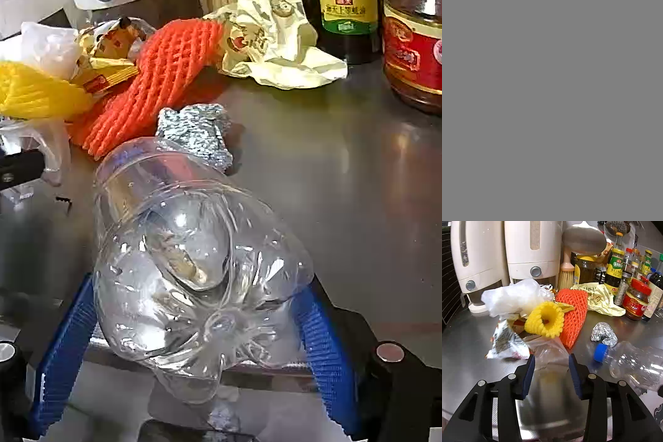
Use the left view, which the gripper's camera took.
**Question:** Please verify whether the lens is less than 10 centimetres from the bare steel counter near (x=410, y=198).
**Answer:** No.

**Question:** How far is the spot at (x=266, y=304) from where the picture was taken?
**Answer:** Close to 10.8 centimetres.

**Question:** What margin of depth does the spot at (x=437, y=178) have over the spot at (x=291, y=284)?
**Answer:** 9.3 centimetres behind.

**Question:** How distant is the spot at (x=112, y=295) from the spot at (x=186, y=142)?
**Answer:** Just about 13.6 centimetres.

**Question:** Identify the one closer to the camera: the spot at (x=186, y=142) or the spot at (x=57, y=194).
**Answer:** The spot at (x=186, y=142) is nearer.

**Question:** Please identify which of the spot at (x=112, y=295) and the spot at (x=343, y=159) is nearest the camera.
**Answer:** The spot at (x=112, y=295) sits closer.

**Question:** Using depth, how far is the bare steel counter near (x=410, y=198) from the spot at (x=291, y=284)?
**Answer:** My estimate is 12.8 centimetres.

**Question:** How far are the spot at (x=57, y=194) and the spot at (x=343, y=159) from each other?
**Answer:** About 19.9 centimetres, straight-line.

